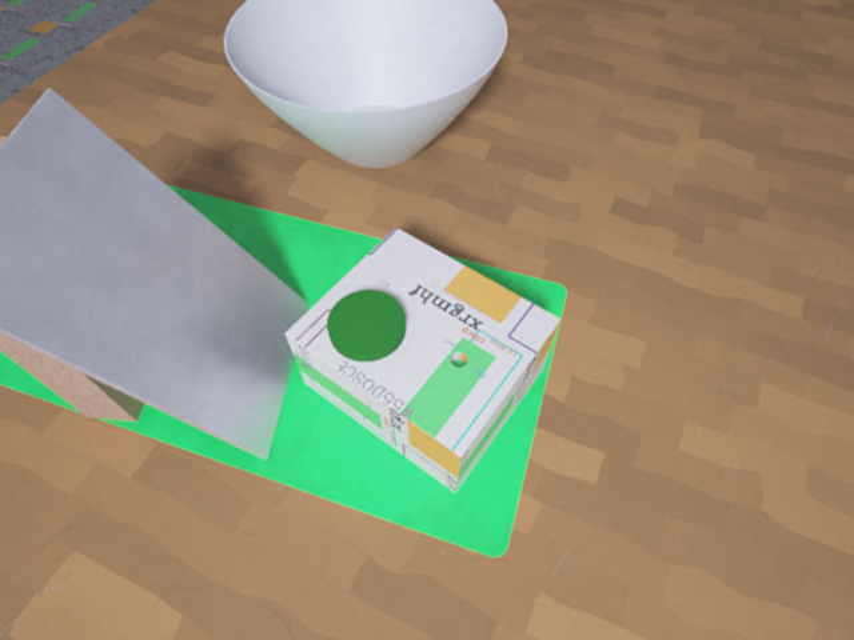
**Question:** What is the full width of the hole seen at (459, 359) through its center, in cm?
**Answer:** 1.0

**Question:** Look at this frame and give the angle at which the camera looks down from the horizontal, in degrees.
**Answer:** 56

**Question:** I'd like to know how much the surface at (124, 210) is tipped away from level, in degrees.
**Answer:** 60

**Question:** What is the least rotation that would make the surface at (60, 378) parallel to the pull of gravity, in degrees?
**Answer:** 0

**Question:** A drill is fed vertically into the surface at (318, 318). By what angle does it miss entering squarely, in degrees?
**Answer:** 0

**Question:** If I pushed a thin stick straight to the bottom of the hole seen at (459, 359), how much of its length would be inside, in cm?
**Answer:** 0.8

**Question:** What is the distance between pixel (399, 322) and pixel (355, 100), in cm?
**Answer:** 30.9

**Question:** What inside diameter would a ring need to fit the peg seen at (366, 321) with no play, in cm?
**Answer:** 4.4

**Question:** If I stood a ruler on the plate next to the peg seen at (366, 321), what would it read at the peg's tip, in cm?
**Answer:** 0.7

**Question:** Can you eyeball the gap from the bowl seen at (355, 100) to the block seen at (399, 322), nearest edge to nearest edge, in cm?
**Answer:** 7.8

